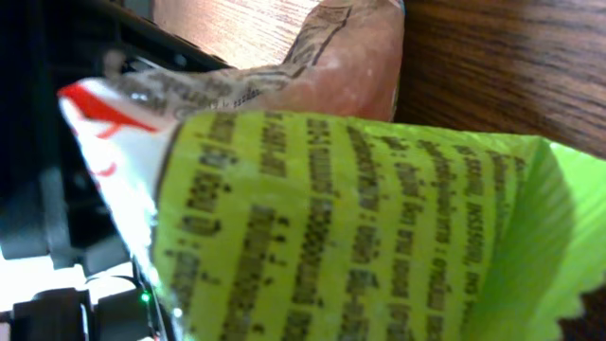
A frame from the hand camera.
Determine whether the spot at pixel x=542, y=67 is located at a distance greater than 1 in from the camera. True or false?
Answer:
True.
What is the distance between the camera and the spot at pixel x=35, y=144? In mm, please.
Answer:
65 mm.
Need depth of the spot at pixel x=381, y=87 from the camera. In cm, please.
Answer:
7.4 cm.
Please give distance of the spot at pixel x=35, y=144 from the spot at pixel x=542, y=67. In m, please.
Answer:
0.107 m.
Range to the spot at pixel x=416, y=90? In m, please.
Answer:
0.086 m.
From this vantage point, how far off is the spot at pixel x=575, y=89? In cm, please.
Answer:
5.8 cm.
